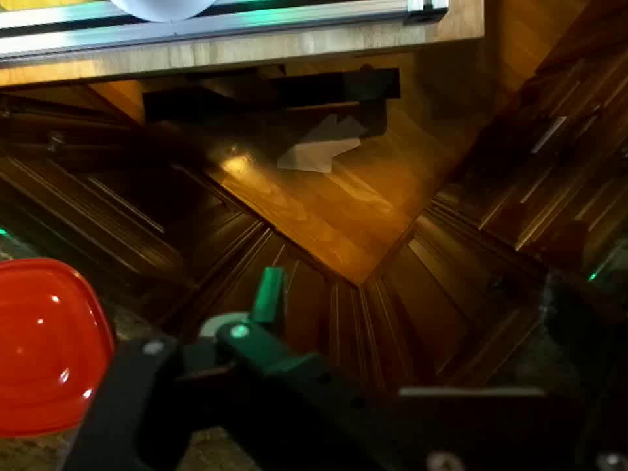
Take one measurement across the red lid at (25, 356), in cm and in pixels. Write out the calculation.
Real size: about 15.7 cm
Opposite edges: (0, 262), (46, 432)
Apparent size = sqrt((46 - 0)^2 + (432 - 262)^2) = 176 px
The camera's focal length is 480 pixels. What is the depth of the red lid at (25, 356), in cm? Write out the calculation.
Depth = focal length * real size / apparent size = 480 * 15.7 / 176 = 42.8 cm
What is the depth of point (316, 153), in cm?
118.9
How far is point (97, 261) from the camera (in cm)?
49.4
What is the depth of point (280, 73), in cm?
108.5
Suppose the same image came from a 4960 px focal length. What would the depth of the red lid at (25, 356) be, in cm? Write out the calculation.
Depth = focal length * real size / apparent size = 4960 * 15.7 / 176 = 442.5 cm
